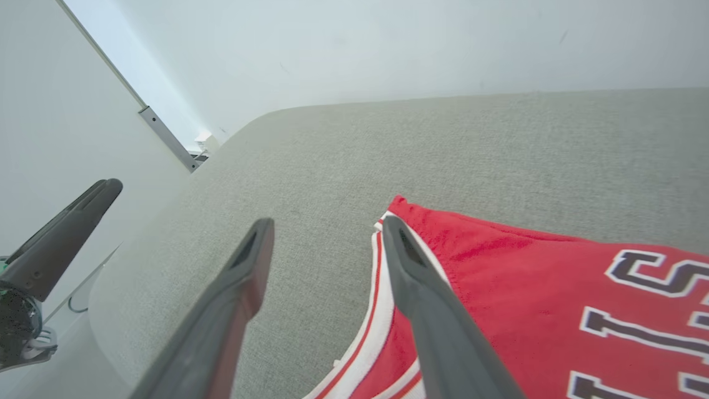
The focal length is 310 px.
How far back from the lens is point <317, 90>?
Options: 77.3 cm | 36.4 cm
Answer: 77.3 cm
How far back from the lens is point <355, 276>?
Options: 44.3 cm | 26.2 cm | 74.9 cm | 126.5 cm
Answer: 26.2 cm
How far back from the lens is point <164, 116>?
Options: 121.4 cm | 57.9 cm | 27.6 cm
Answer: 121.4 cm
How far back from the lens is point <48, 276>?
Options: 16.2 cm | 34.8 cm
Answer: 16.2 cm
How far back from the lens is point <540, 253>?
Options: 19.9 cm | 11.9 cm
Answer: 19.9 cm
